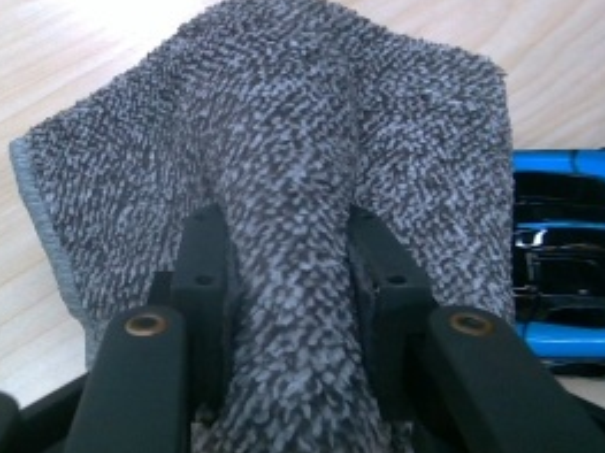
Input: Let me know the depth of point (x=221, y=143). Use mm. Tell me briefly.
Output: The camera sees point (x=221, y=143) at a depth of 87 mm.
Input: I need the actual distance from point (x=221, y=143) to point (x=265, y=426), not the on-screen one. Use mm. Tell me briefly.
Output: The straight-line distance between point (x=221, y=143) and point (x=265, y=426) is 47 mm.
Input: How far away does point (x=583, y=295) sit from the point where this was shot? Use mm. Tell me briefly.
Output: Point (x=583, y=295) is at a depth of 137 mm.
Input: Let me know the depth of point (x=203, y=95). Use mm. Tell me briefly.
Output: The distance from the camera to point (x=203, y=95) is 93 mm.
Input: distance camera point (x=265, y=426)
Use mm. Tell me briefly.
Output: The range from the camera to point (x=265, y=426) is 66 mm.
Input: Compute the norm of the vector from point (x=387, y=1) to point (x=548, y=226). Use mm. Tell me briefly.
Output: From point (x=387, y=1) to point (x=548, y=226) it is 124 mm.
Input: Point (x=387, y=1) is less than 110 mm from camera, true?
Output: nope
